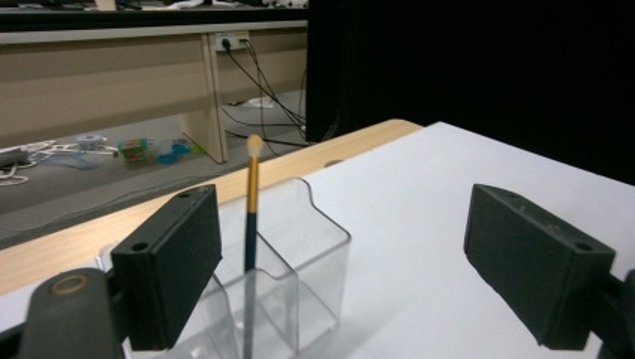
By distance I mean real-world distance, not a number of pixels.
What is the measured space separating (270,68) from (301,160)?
136.1 cm

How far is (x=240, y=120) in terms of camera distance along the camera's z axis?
2.31m

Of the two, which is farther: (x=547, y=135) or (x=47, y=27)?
(x=547, y=135)

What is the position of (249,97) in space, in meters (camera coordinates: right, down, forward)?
(-0.362, -0.438, 1.734)

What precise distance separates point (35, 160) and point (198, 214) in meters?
2.28

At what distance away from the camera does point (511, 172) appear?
0.45 meters

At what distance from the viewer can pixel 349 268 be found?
0.971ft

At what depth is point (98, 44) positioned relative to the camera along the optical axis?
1.22 meters

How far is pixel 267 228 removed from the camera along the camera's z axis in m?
0.23

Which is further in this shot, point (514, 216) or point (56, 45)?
point (56, 45)

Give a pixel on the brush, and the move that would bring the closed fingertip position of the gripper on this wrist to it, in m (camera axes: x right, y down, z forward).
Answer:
[250,217], offset (-0.051, 0.016, 0.090)

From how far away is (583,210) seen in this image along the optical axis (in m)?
0.38

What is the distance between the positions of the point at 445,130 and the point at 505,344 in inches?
15.84

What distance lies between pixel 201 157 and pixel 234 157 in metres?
0.19

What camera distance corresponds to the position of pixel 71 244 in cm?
33.8

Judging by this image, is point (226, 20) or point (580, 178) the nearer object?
point (580, 178)

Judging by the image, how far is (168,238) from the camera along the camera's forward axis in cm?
6.7

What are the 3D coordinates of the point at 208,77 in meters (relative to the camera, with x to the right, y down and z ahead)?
(-0.512, -0.487, 1.533)

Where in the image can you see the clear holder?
[300,262]
